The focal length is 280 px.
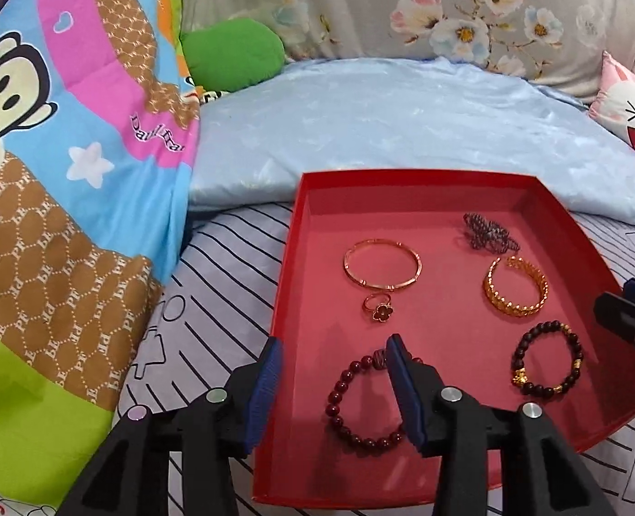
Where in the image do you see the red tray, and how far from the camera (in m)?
(287, 291), 0.167 m

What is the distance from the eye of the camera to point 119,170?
26.1cm

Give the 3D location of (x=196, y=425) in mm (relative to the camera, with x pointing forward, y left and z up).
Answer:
(63, 34, -46)

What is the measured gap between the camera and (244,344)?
7.19 inches

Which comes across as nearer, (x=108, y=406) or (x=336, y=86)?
(x=108, y=406)

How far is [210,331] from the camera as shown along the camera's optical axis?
0.192m

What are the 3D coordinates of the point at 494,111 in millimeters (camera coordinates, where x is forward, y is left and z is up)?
(403, -329, 282)

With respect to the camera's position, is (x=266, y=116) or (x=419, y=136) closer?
(x=419, y=136)

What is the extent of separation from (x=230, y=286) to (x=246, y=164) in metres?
0.144

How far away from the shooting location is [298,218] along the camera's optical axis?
0.212m

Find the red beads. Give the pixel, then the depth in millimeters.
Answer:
(363, 403), 144 millimeters

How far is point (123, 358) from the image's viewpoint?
182 mm

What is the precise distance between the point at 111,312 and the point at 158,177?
17.5 centimetres

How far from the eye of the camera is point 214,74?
0.613 m

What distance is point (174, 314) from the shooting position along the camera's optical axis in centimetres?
20.6

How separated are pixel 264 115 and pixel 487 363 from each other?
456 mm

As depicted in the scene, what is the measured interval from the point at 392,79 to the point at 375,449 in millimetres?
746

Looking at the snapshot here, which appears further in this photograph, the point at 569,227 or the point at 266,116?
the point at 266,116

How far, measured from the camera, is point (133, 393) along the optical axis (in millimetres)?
158
